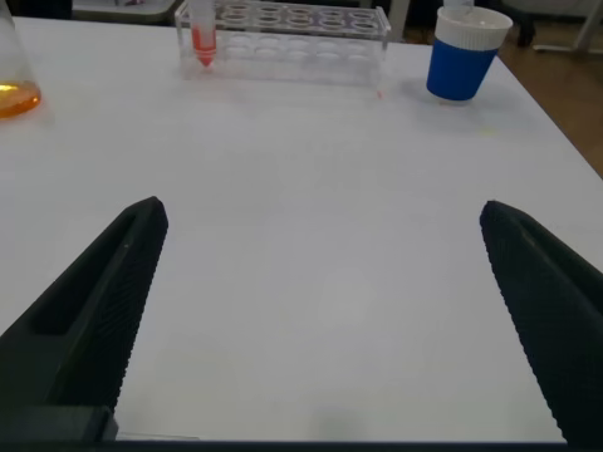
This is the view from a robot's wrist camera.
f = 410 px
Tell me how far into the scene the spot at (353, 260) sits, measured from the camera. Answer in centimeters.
30.6 centimeters.
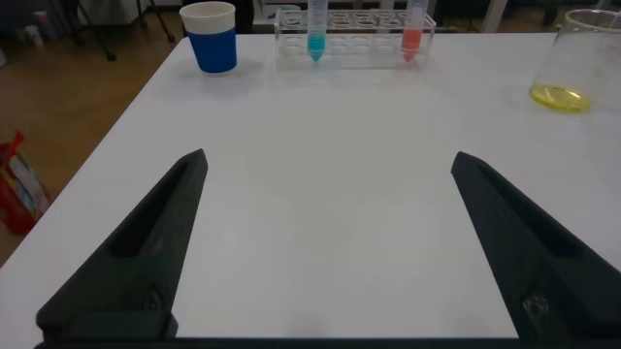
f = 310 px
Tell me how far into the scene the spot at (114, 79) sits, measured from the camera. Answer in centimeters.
204.2 centimeters.
